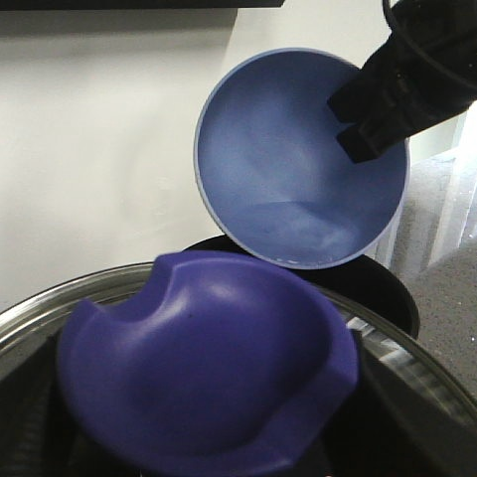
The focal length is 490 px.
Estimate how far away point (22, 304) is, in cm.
16.5
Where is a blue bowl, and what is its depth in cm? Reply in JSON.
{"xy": [281, 188], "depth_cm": 36.0}
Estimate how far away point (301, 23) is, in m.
0.605
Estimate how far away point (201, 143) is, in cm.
32.7
